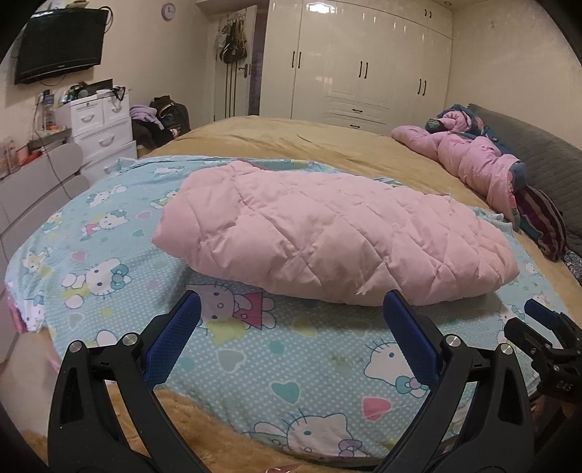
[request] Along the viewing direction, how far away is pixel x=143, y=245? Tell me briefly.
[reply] Pixel x=143, y=245 is at a depth of 316 mm.
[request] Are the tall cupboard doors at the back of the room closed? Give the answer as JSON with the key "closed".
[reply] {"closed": true}
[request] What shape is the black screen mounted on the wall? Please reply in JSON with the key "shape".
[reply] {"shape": "rectangular"}
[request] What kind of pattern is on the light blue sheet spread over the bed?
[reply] It is printed with white cartoon cats and hearts.
